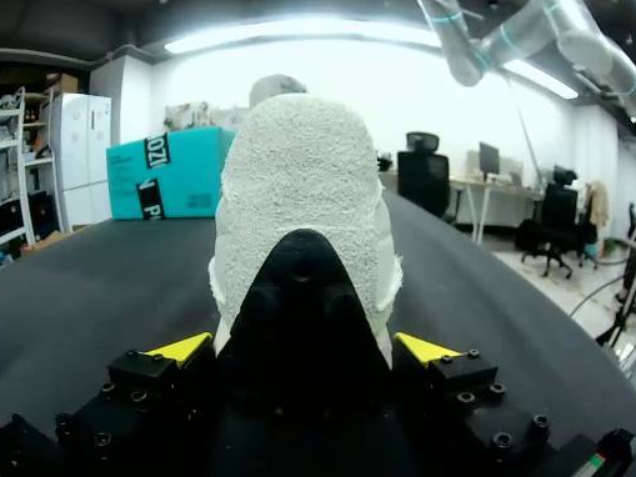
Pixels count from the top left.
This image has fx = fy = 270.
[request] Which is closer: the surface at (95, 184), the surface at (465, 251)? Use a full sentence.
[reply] Of the surface at (95, 184) and the surface at (465, 251), the one in front from the camera's view is the surface at (465, 251).
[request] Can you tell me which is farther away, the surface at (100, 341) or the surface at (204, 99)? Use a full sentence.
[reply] In this photo, of the surface at (100, 341) and the surface at (204, 99), the more distant one is the surface at (204, 99).
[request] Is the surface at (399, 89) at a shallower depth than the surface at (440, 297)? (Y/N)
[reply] N
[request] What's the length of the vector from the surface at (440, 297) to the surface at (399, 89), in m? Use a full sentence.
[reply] The vector from the surface at (440, 297) to the surface at (399, 89) has a length of 3.34 meters.
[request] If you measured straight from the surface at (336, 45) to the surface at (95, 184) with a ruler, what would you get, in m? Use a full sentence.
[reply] The distance from the surface at (336, 45) to the surface at (95, 184) is 3.37 meters.
